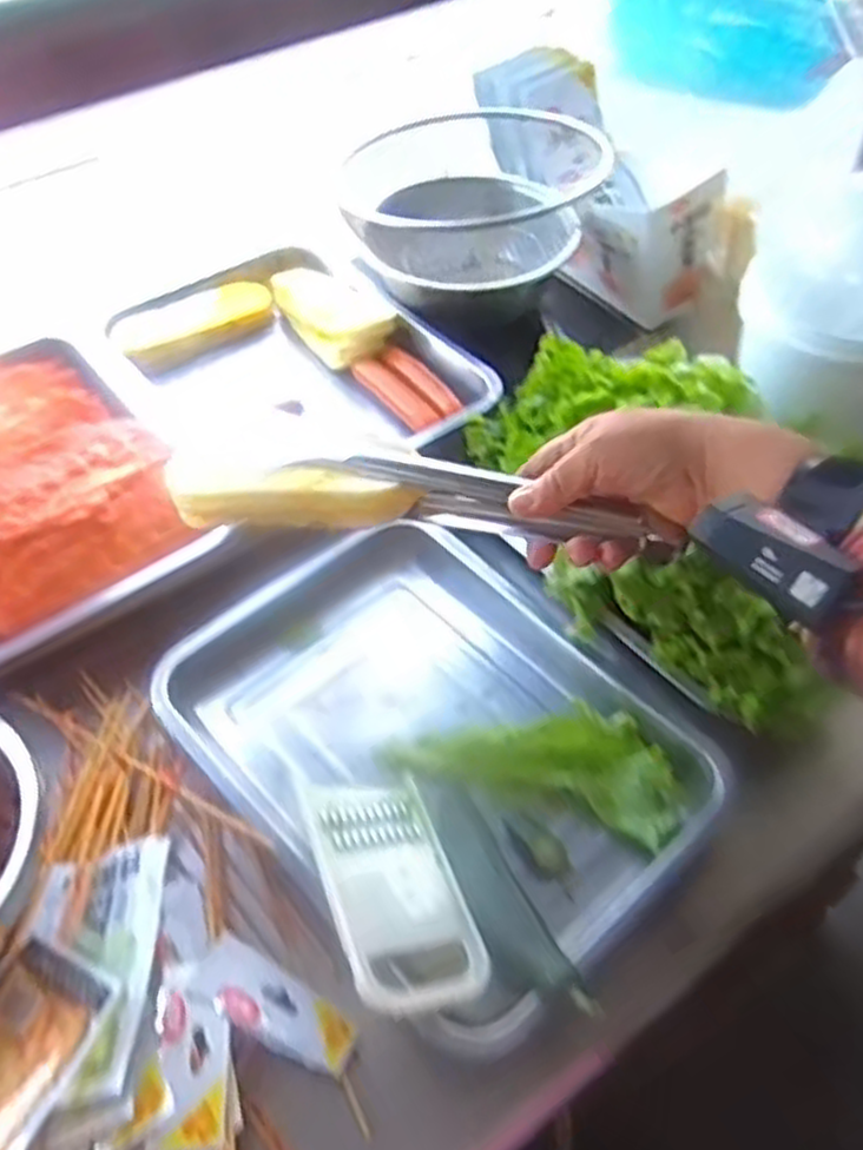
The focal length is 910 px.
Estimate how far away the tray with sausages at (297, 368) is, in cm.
86.3
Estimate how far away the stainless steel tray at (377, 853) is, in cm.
63.9
